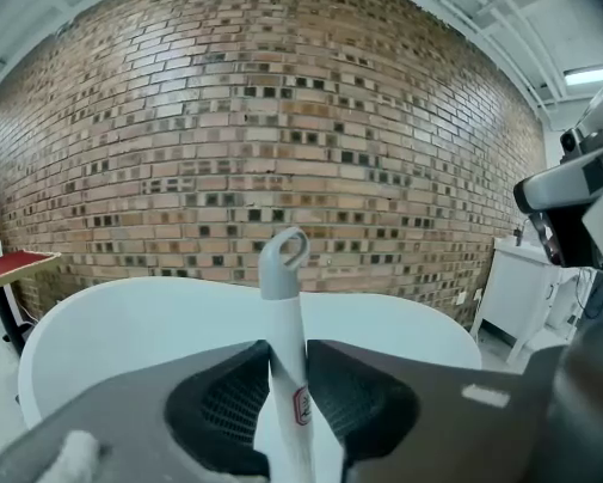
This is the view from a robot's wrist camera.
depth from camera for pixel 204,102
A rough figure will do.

about 54 centimeters

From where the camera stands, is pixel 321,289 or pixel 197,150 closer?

pixel 197,150

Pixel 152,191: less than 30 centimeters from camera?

no

